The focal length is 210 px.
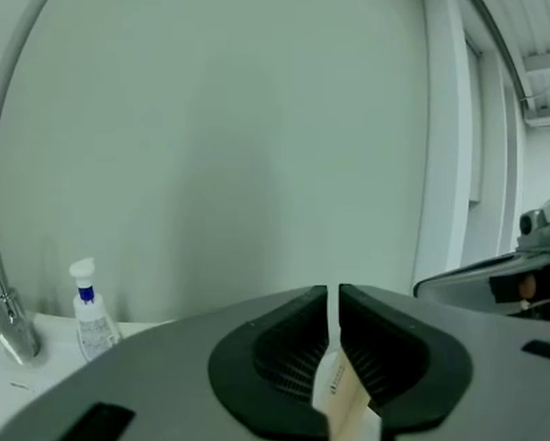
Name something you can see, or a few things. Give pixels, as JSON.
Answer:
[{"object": "tan slip", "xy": [346, 426]}]

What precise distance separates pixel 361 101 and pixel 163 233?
2.301 ft

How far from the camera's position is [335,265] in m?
0.663

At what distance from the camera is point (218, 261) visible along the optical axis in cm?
52.8

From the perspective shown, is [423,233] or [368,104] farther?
[423,233]

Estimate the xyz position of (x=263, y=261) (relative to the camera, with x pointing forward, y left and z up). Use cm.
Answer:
(56.9, 3.1, -10.8)

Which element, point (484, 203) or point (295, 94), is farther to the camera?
point (484, 203)

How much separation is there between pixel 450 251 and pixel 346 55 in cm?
92.0

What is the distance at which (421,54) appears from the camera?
0.664 meters

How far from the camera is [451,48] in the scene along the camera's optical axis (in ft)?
1.848

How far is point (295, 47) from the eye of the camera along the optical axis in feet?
1.575

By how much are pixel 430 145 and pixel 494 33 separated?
1.710 meters

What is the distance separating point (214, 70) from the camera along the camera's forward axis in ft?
1.429

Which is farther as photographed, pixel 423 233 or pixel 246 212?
pixel 423 233

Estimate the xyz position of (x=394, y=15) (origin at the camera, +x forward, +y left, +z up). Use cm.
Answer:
(56.8, -48.7, 94.8)

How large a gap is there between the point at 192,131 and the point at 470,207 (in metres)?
1.920

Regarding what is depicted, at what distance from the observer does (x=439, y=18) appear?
0.570 m

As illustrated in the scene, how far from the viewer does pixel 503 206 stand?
97.7 centimetres
